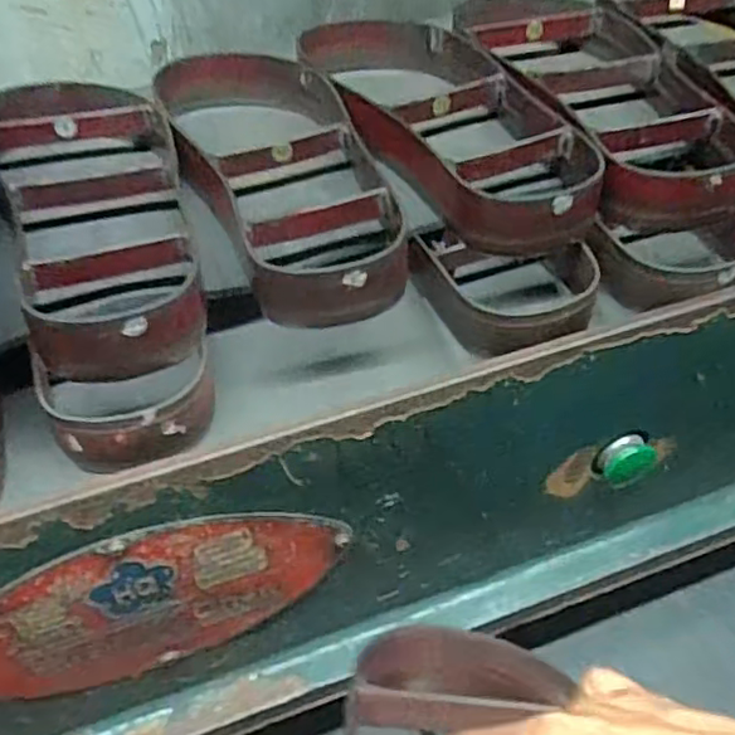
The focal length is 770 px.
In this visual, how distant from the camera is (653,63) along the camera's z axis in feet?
1.75

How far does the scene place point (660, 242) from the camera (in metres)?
0.54

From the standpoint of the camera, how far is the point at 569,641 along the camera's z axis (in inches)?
25.05

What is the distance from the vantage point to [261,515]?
417 millimetres

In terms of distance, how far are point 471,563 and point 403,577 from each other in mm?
55

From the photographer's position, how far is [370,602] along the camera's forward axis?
0.52m

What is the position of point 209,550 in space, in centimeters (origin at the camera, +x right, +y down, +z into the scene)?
(-8.6, 9.9, 41.8)

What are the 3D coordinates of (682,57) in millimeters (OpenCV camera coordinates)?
(219, -215, 535)

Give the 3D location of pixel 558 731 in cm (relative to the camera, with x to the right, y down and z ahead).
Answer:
(6.1, 11.6, 24.7)

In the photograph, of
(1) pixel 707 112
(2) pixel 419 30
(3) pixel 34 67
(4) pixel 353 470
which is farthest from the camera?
(3) pixel 34 67

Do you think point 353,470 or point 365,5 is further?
point 365,5

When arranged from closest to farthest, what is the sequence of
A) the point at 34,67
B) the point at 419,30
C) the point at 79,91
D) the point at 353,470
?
the point at 353,470
the point at 79,91
the point at 419,30
the point at 34,67

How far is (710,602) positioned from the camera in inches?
25.15

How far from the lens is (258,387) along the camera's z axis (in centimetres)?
43.9

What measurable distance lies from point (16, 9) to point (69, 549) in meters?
1.20

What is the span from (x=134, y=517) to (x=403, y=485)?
5.92 inches

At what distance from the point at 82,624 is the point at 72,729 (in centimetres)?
11.9

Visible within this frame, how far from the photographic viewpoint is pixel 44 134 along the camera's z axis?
1.651ft

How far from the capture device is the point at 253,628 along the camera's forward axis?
48.7 cm

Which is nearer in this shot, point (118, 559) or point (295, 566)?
point (118, 559)

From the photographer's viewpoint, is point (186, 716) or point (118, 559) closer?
point (118, 559)

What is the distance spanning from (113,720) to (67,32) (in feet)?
3.96

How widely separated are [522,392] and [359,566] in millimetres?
152
